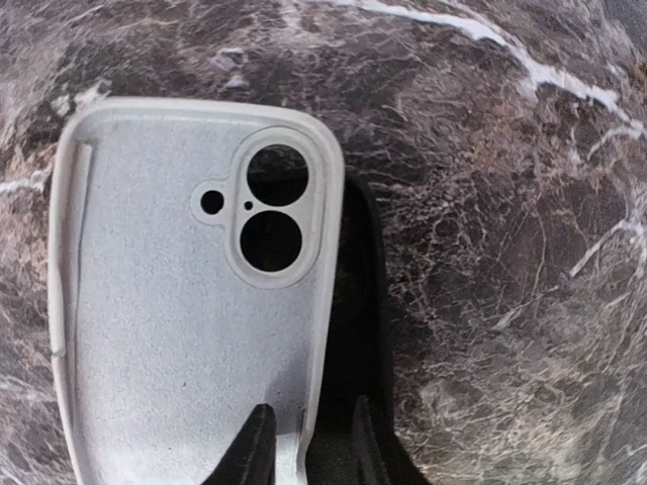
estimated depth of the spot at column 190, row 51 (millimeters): 103
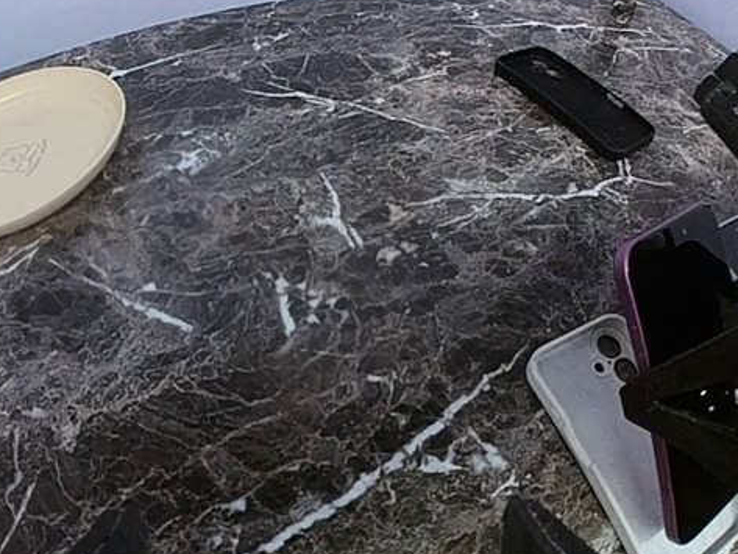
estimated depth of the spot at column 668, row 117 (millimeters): 447
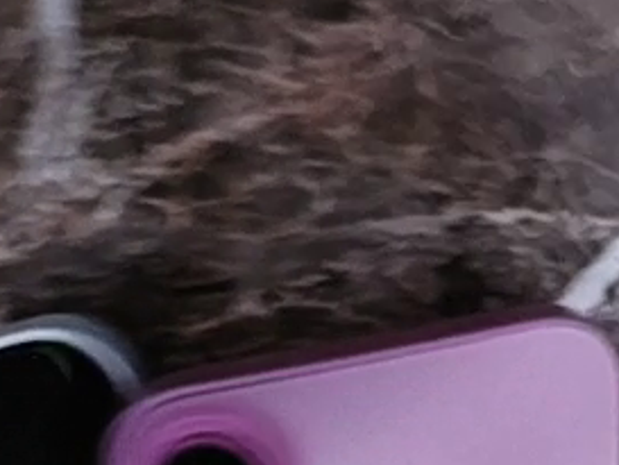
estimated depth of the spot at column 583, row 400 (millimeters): 99
